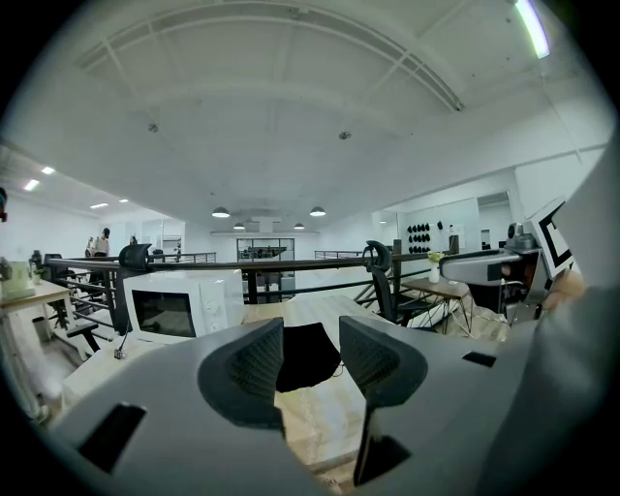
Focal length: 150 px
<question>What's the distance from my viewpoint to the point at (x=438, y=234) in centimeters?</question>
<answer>366cm</answer>
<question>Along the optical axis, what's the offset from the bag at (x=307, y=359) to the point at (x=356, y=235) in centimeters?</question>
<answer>471cm</answer>
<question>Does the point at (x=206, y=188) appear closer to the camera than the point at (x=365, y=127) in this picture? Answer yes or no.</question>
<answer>no</answer>
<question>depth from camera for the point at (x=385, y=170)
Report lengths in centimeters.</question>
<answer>325cm</answer>
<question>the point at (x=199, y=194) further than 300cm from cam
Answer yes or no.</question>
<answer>yes</answer>
